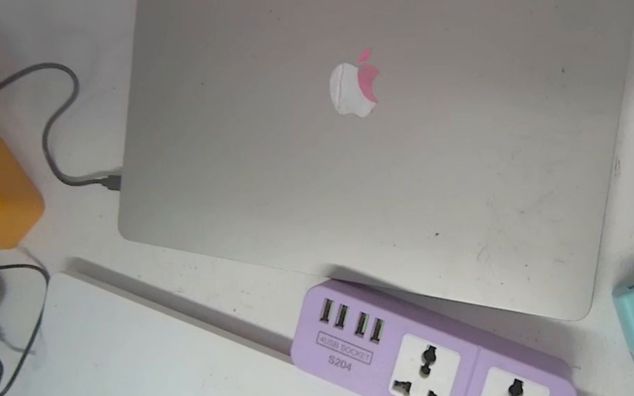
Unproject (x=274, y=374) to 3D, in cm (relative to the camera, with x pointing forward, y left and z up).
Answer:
(28.4, 2.2, -10.0)

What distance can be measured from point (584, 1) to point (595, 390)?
0.643ft

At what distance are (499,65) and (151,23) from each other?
215 mm

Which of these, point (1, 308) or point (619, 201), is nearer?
point (619, 201)

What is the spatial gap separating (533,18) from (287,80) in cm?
14.2

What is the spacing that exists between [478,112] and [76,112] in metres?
0.267

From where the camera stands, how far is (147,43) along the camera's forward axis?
31.8cm

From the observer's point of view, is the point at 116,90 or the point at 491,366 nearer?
the point at 491,366

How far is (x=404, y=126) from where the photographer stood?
25.8cm

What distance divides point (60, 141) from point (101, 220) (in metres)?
0.060

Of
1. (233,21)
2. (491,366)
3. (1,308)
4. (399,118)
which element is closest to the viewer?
(491,366)

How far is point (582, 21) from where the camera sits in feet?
0.741

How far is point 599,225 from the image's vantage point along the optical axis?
0.226 meters

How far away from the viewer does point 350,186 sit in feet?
0.883

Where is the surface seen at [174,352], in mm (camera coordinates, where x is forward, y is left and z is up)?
(308, 86, -92)

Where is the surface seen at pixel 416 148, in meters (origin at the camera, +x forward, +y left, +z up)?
(0.256, -0.058, 0.026)

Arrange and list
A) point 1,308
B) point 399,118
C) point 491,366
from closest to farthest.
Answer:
1. point 491,366
2. point 399,118
3. point 1,308

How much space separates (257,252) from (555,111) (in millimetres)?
186

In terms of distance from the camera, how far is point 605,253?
22.8cm

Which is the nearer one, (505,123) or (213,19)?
(505,123)

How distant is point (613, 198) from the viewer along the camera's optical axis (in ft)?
0.744

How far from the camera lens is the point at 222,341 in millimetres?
296

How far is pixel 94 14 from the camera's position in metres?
0.344
